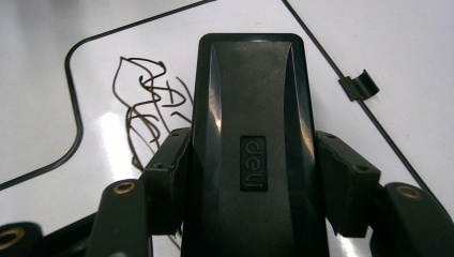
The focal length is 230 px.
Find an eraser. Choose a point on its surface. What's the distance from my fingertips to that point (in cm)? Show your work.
Where the fingertips would meet: pixel (245, 142), depth ≈ 11.2 cm
Eraser: pixel (248, 139), depth ≈ 7.9 cm
Ahead = object depth - fingertip depth = 7.9 - 11.2 = -3.3 cm
Right of the fingertips ≈ -0.1 cm
Down from the fingertips ≈ -0.3 cm
Distance = √(ahead² + right² + down²) = √((-3.3)² + (-0.1)² + (-0.3)²) = 3.3 cm
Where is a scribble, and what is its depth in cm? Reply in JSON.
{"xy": [145, 101], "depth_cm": 14.3}
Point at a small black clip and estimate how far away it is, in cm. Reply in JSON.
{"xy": [358, 85], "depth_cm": 14.7}
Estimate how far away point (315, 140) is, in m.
0.081
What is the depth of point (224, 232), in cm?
7.0
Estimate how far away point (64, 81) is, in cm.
15.3
